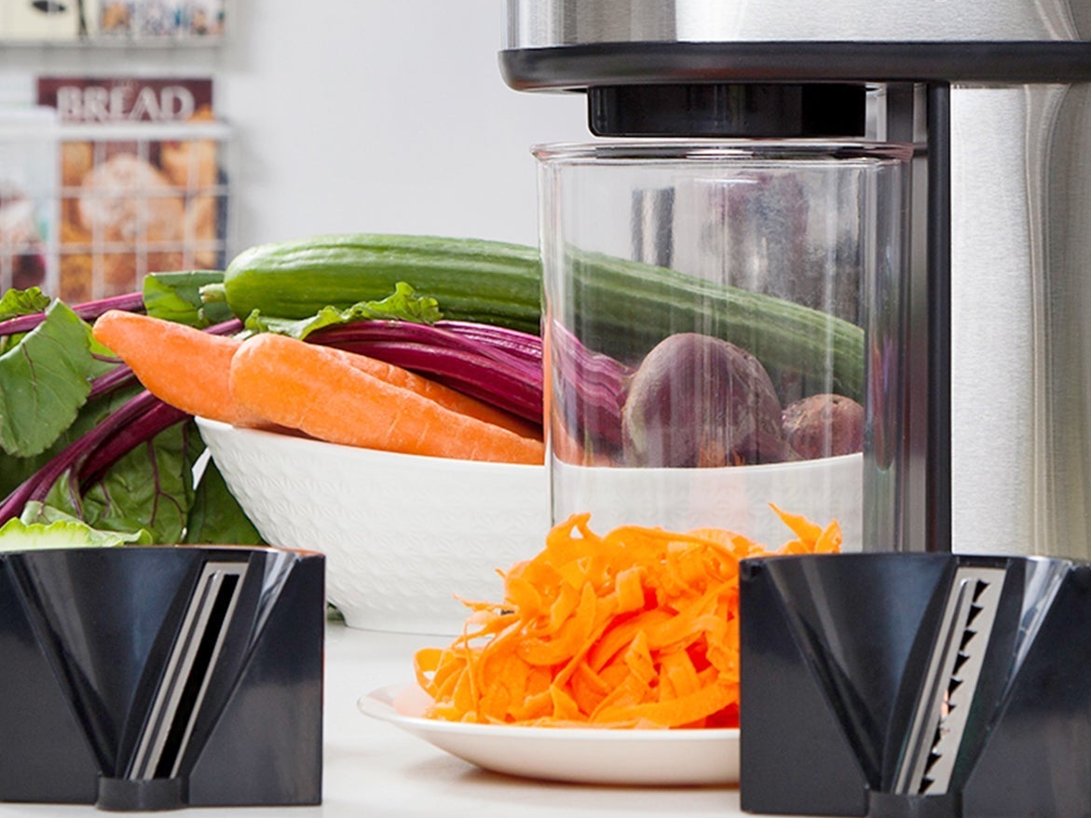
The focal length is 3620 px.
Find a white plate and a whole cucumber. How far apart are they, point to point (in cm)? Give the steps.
White plate: at (572, 746), depth ≈ 98.1 cm
Whole cucumber: at (380, 273), depth ≈ 137.1 cm
Difference across the image ≈ 15.5 cm
Depth difference = 137.1 - 98.1 = 39.0 cm
Total distance = √(difference across the image² + depth difference²) = √(15.5² + 39.0²) = 42.0 cm
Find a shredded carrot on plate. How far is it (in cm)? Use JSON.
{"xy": [609, 631], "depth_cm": 100.9}
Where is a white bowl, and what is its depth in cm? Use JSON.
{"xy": [388, 521], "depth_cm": 125.3}
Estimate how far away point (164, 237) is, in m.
3.613
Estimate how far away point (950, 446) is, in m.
1.124
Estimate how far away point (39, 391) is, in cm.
131.3
